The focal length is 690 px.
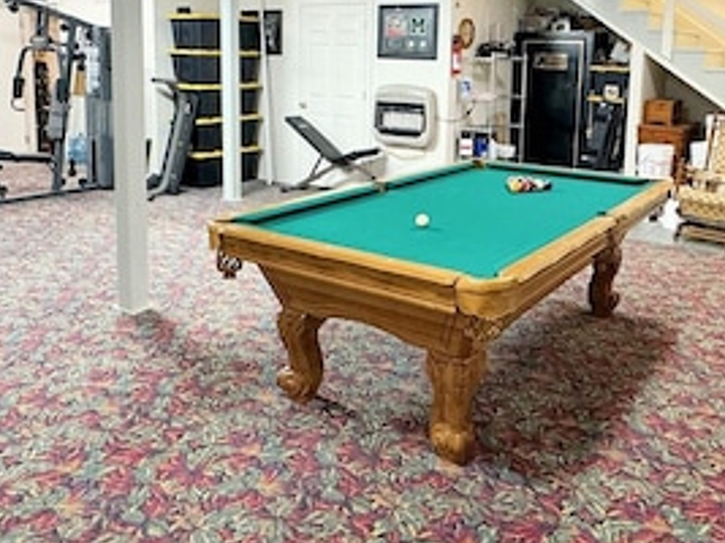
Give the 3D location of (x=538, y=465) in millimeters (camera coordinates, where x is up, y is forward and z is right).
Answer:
(-712, 2816, 692)

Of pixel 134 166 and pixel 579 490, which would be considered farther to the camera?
pixel 134 166

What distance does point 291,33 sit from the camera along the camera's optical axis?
7863 mm

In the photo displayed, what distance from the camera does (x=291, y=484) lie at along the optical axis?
107 inches

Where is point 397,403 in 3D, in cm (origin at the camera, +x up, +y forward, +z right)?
(-56, 328, 17)

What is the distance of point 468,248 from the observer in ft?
9.29

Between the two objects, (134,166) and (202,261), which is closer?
(134,166)

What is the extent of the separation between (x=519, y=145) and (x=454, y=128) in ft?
3.71

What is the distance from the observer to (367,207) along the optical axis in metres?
3.53

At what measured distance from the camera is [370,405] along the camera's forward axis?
3262 mm

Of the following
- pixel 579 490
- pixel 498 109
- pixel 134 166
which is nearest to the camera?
pixel 579 490

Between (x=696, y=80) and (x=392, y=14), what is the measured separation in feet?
10.2

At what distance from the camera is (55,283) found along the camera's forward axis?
482cm

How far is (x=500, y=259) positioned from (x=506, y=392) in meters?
0.92

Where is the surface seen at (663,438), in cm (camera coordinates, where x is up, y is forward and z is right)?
(-66, 300, 127)

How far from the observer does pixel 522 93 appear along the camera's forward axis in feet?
24.9

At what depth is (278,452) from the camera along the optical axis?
2905 mm

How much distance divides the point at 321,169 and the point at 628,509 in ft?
18.8

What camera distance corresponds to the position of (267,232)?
2922 millimetres

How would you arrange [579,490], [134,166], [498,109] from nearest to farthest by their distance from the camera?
[579,490], [134,166], [498,109]

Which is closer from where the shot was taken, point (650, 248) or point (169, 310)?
point (169, 310)

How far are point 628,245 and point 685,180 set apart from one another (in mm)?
1024

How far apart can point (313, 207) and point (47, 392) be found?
4.82 ft
